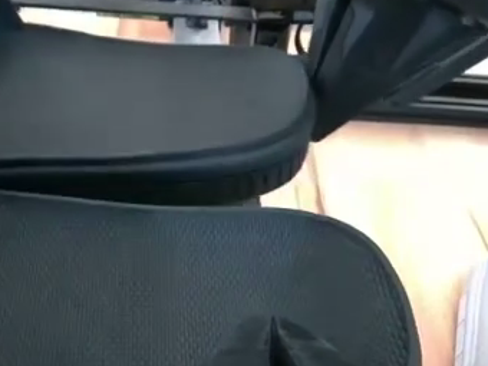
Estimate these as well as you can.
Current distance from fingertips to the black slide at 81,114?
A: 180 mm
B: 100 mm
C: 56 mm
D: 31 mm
B
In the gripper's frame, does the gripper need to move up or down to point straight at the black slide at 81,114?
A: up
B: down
A
